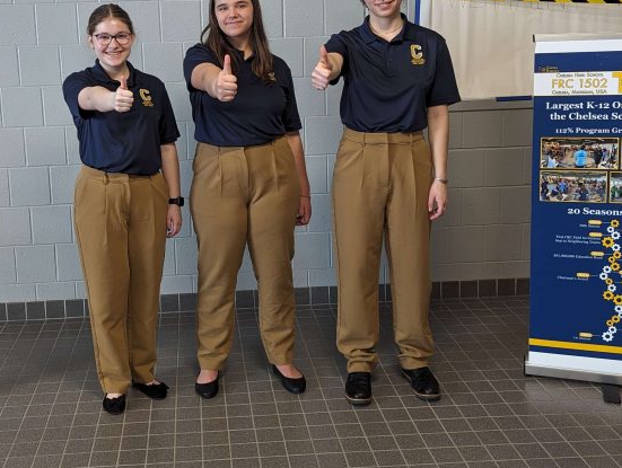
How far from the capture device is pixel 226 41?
312 centimetres

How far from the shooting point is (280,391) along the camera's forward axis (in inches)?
137

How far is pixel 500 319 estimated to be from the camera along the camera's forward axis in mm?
4385

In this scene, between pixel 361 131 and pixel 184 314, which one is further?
pixel 184 314

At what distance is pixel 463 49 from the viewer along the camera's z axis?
4.36 metres

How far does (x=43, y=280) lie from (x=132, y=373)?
1197 millimetres

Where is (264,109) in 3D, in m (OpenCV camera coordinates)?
(-0.19, -0.52, 3.15)

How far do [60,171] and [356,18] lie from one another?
1887mm

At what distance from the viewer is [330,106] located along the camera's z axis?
4338 millimetres

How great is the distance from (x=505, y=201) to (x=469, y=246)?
0.34 metres

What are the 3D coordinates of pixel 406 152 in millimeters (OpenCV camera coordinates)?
(402, -349, 3282)

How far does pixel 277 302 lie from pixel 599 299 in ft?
4.60

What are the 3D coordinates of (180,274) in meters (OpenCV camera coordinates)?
(-0.77, 0.24, 4.43)

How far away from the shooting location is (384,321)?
433 cm

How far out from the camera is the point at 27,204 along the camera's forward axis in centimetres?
418

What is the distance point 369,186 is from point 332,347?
1.05 meters

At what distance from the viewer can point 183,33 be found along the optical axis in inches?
161

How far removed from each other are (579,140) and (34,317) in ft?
10.0

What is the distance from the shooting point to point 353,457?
2.97 metres

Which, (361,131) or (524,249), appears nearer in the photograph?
(361,131)

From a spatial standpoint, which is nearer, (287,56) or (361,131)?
(361,131)
